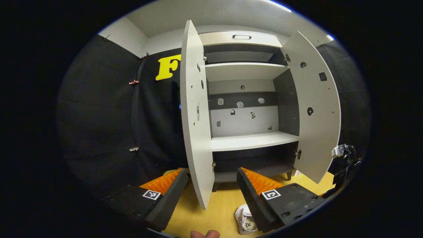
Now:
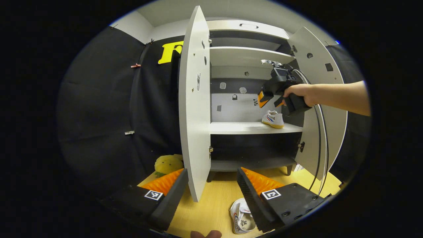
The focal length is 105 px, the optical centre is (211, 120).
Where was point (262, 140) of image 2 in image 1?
[261, 150]
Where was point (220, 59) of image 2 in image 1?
[216, 75]
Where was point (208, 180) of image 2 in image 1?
[213, 190]
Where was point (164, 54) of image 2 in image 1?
[160, 69]
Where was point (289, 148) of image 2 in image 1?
[288, 156]
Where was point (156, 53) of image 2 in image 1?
[153, 68]
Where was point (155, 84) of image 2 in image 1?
[155, 100]
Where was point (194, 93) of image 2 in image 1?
[195, 125]
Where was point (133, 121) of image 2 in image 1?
[136, 138]
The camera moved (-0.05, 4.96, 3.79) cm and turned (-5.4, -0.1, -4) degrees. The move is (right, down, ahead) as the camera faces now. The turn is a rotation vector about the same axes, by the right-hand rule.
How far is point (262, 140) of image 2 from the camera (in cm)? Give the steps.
Match in image 1: (261, 150)
Lens distortion: too large to triangulate
Estimated depth ≈ 67.4 cm
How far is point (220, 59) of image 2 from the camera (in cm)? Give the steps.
Match in image 1: (216, 75)
Lens distortion: too large to triangulate
Estimated depth ≈ 53.7 cm
